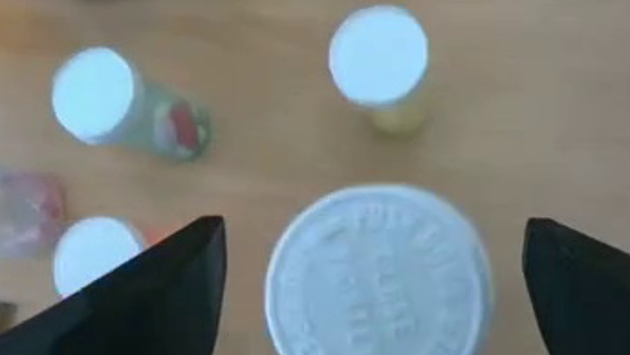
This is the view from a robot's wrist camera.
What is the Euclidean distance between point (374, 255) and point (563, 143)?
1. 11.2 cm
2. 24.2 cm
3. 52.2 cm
1. 11.2 cm
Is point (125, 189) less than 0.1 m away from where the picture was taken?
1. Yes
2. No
2. No
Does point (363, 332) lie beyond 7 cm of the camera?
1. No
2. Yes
2. Yes
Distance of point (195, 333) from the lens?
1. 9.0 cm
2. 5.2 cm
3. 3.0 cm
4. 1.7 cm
1. 9.0 cm
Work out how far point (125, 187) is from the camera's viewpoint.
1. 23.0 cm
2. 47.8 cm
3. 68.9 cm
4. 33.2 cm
1. 23.0 cm
